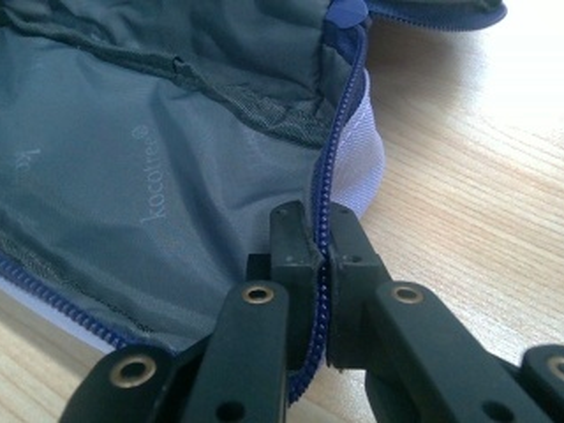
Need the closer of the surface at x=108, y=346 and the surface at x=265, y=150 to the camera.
the surface at x=108, y=346
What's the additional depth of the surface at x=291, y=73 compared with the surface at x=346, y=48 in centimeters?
roughly 2.2 centimetres
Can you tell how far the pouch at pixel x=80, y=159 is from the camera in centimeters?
roughly 13.4 centimetres
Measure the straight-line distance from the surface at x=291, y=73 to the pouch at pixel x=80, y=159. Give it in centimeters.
roughly 8.2 centimetres
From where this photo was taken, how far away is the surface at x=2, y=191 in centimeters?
roughly 12.5 centimetres
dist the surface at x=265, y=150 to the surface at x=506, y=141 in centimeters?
roughly 9.1 centimetres
